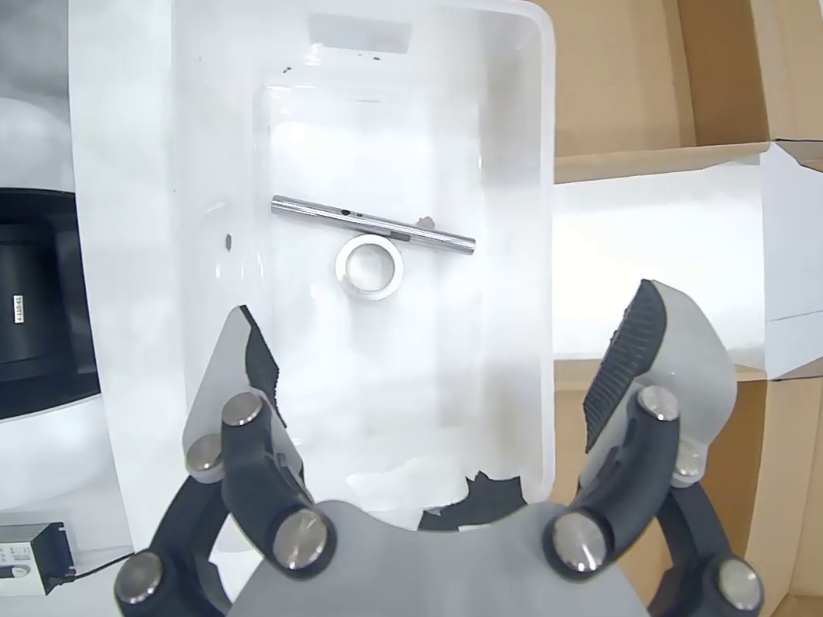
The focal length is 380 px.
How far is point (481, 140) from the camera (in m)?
0.305
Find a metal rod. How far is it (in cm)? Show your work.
Position in the image: (312, 211)
Edge pixels: (271, 202), (475, 248)
Apparent size = sqrt((475 - 271)**2 + (248 - 202)**2) = 209 px
Actual size ~ 15.5 cm
Depth = focal length * actual size / apparent size = 380 * 15.5 / 209 = 28.2 cm
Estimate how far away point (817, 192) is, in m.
1.103
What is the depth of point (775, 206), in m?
1.065
